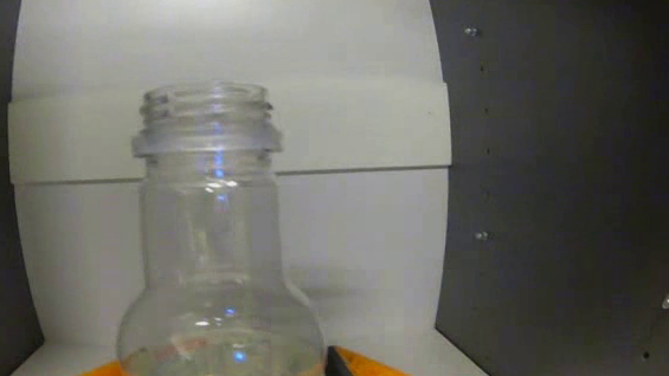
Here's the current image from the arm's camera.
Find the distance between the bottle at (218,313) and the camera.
9.9 cm.
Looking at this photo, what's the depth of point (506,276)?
20.5 cm.
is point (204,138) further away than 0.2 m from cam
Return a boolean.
False
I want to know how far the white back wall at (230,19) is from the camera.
23.2 cm.
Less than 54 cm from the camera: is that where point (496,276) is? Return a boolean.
True
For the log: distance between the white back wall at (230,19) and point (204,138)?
18.6 cm.
